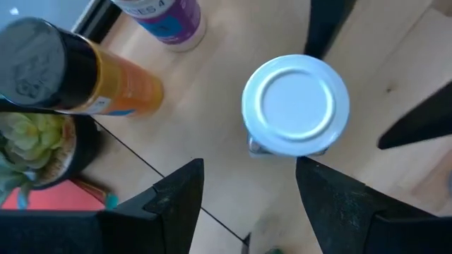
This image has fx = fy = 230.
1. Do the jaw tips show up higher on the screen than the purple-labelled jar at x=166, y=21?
no
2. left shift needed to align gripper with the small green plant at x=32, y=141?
yes
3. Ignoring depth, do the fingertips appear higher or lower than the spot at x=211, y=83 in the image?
lower
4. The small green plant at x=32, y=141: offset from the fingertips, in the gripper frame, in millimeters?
left 182 millimeters, down 23 millimeters, forward 86 millimeters
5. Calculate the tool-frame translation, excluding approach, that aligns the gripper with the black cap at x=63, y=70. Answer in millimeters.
left 89 millimeters, up 44 millimeters
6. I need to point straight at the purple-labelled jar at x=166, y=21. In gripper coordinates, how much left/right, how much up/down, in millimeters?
left 52 millimeters, up 71 millimeters
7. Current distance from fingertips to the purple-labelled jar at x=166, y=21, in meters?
approx. 0.114 meters
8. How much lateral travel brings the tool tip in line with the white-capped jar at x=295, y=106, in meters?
right 0.018 meters
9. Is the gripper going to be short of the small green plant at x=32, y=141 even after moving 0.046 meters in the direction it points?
yes
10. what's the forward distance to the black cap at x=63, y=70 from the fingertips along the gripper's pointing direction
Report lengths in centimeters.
approx. 1.5 centimeters
